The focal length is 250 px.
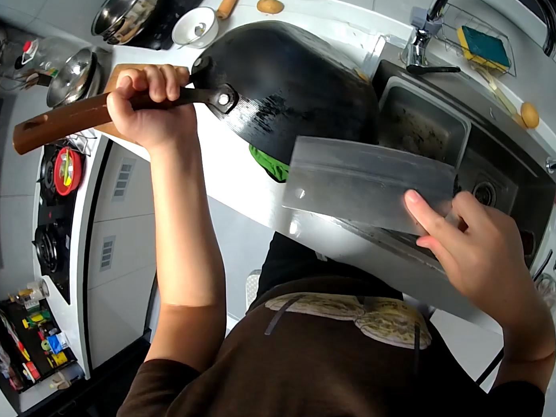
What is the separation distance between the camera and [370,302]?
22.5 cm

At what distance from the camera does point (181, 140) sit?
230mm

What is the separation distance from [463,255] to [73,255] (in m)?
1.212

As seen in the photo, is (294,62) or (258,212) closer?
(294,62)

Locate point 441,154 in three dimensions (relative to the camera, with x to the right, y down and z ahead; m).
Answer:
(0.459, -0.151, 0.565)

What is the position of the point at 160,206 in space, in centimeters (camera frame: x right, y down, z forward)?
(-12.9, -0.2, 24.7)

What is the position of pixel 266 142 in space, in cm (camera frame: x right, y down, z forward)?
(-1.2, -6.9, 25.2)

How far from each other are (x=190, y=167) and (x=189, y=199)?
0.111 ft

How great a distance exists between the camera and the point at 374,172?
22.3cm

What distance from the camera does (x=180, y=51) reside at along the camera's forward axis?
1.846ft

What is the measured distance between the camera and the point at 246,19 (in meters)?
0.496

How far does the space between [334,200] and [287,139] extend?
0.264 ft

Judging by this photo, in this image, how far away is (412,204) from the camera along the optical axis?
0.201m

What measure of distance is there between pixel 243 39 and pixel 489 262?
341 millimetres

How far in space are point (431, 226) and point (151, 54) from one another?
2.713ft

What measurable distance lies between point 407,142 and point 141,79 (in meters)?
0.602

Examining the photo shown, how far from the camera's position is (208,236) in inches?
10.95

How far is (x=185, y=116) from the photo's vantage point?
23.1 centimetres

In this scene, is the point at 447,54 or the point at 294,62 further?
the point at 447,54

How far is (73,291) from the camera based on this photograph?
0.806 m
